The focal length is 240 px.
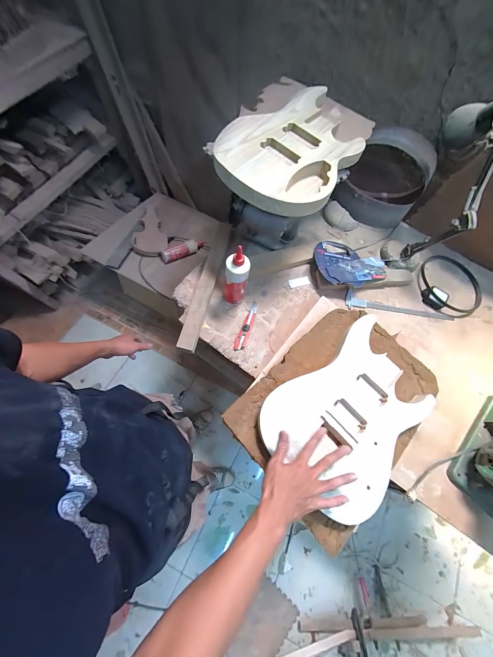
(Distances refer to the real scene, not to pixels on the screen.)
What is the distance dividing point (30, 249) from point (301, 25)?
1314mm

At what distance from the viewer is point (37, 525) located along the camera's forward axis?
0.574ft

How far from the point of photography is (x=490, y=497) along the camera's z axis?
0.621 metres

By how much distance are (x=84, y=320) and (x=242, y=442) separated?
1.303 metres

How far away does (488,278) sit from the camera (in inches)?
35.98

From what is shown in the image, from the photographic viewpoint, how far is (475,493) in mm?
633

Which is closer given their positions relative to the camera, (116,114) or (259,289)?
(259,289)

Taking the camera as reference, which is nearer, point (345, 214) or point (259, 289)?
point (259, 289)

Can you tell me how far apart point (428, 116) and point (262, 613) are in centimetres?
202.0

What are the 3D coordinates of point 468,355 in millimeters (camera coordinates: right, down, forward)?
(738, 89, 807)

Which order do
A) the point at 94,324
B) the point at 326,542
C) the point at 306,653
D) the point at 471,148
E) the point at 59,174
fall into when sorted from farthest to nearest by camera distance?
the point at 94,324 > the point at 59,174 > the point at 306,653 > the point at 471,148 > the point at 326,542

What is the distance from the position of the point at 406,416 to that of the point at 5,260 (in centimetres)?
161.1

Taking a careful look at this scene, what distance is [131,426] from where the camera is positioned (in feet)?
1.137

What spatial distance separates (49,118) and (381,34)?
4.351 feet

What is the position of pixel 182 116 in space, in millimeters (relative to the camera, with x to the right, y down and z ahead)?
(-276, -913, 1048)

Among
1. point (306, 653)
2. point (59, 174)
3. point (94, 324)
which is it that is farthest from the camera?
point (94, 324)

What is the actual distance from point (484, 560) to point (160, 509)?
5.635 feet

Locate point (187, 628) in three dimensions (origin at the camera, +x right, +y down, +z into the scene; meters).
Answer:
(-0.070, 0.355, 0.288)

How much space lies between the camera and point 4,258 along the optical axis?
1075mm

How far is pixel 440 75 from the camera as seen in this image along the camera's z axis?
71.8cm

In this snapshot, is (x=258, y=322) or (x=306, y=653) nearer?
(x=258, y=322)

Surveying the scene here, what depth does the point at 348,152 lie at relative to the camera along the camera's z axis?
63.6 cm

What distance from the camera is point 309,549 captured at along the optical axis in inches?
44.62
